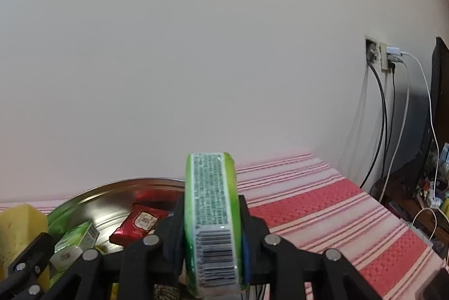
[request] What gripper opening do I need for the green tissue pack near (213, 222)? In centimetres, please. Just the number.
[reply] 2.8
